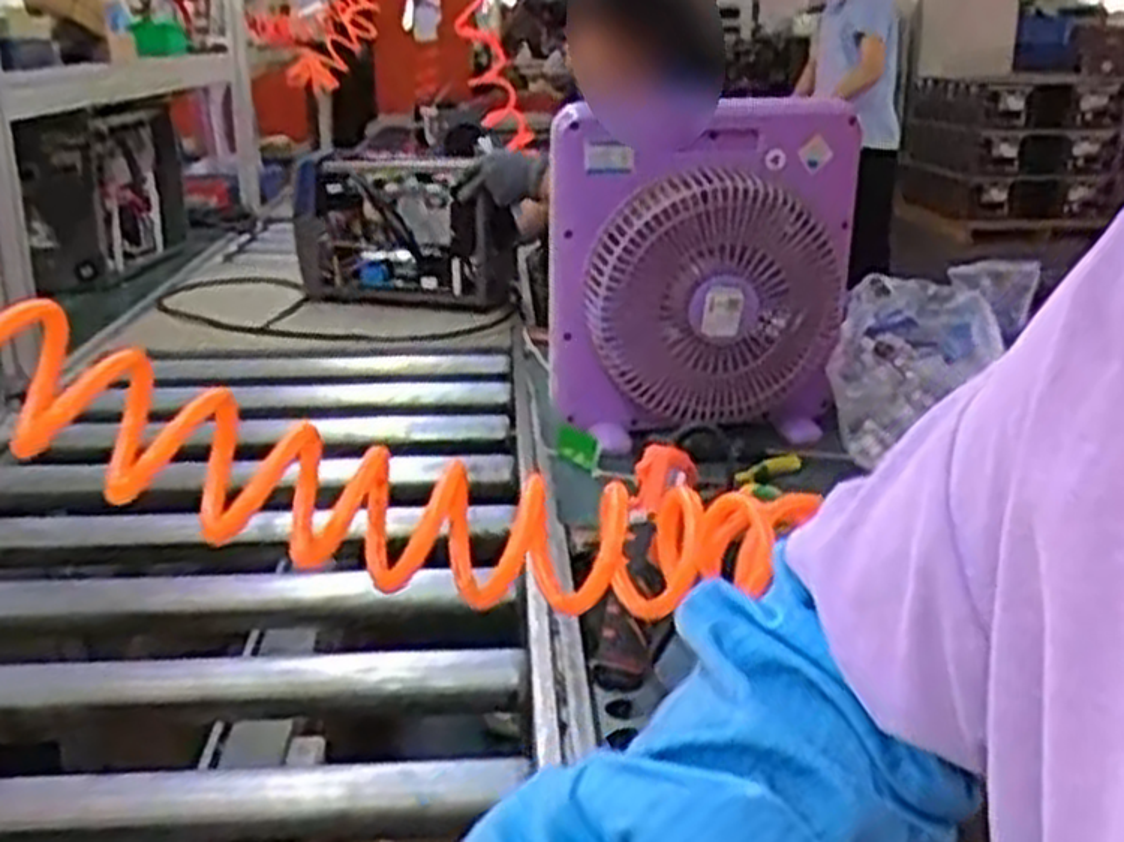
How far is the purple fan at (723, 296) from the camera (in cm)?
125.3
